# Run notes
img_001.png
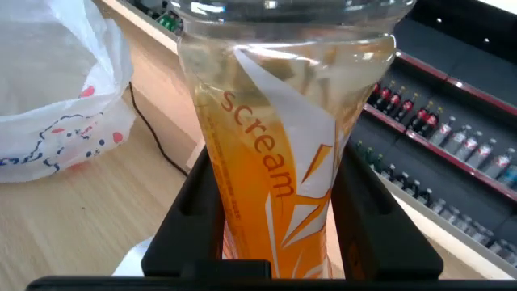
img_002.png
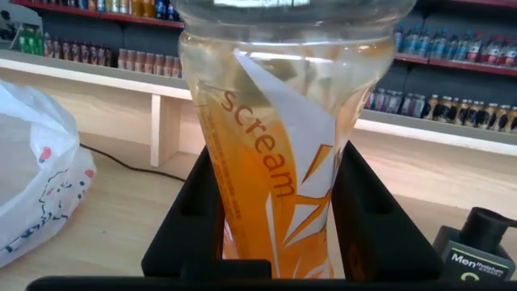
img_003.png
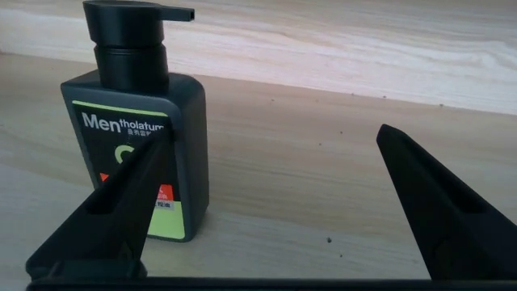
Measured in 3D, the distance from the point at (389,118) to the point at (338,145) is 0.4 feet.
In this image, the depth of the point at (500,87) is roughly 1.3 feet.
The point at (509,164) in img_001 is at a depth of 5.2 feet.
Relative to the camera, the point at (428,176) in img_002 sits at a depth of 2.0 feet.
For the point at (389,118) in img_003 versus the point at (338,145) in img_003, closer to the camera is the point at (338,145) in img_003.
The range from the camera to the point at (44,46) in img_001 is 1.0 feet.
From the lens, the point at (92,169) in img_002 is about 1.4 feet away.
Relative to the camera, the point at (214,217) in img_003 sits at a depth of 0.7 feet.
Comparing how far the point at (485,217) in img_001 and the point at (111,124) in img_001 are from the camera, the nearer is the point at (111,124) in img_001.
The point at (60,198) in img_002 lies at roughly 1.1 feet from the camera.
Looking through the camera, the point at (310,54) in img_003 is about 1.4 feet away.
